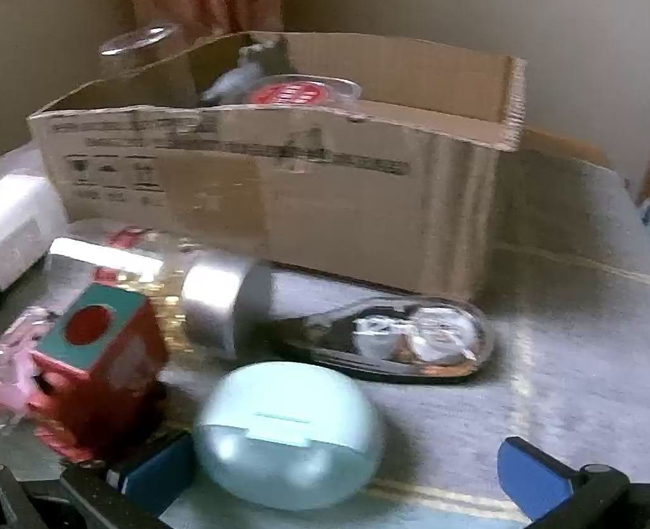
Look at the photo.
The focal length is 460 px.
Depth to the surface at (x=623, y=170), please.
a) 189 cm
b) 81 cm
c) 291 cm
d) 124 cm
b

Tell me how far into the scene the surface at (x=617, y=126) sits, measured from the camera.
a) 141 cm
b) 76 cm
b

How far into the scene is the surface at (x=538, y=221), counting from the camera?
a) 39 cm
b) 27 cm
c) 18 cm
b

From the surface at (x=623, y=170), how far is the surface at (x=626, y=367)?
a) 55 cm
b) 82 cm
b

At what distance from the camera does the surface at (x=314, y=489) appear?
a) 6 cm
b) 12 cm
b

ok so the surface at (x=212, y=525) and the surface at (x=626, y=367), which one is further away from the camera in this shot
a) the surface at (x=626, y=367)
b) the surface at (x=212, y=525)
a

